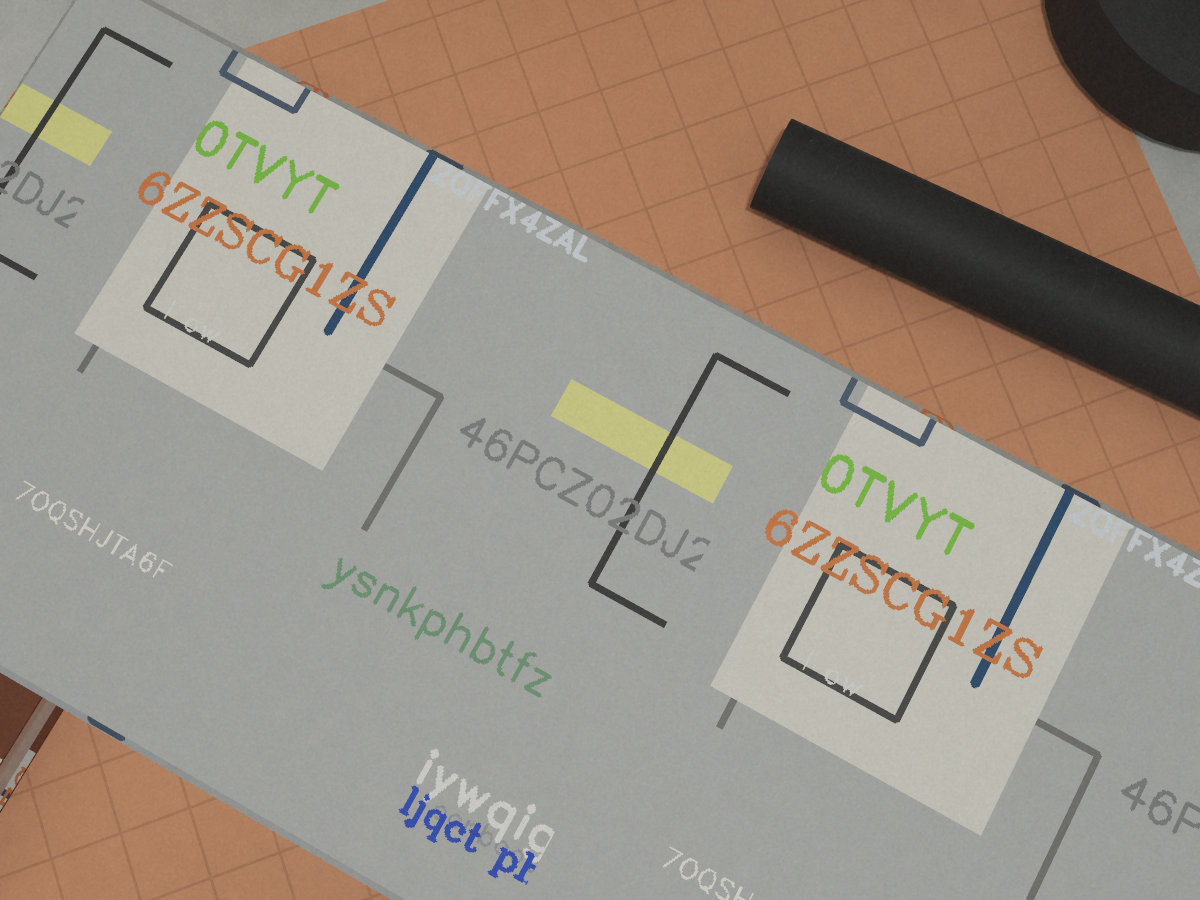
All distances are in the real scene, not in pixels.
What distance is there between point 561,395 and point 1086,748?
5.7 centimetres

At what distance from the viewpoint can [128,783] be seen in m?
0.315

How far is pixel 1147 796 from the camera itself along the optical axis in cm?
11.1

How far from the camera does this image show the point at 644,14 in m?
0.347

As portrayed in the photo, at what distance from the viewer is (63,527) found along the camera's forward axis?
0.377 ft

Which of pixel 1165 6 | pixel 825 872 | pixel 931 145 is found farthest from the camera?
pixel 931 145

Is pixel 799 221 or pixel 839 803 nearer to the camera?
pixel 839 803

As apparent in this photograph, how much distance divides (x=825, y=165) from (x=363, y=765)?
9.39 inches

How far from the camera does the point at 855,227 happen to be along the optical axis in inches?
12.43

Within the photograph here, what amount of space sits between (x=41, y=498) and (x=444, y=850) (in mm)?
49

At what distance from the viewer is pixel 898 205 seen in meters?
0.312

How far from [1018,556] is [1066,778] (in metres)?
0.020

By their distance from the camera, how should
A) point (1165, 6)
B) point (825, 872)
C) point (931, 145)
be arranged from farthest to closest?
point (931, 145), point (1165, 6), point (825, 872)

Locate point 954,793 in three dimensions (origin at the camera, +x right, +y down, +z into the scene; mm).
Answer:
(32, 31, 111)

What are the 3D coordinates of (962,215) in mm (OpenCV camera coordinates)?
(91, -59, 312)

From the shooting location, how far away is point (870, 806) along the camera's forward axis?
0.364 ft

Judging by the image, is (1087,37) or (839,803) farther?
(1087,37)

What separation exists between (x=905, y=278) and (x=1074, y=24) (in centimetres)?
8.2

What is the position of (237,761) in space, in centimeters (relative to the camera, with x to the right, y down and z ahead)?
(-3.2, 2.8, 11.2)

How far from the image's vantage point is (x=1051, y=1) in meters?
0.339

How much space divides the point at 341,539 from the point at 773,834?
0.154ft

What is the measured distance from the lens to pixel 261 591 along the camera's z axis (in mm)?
114
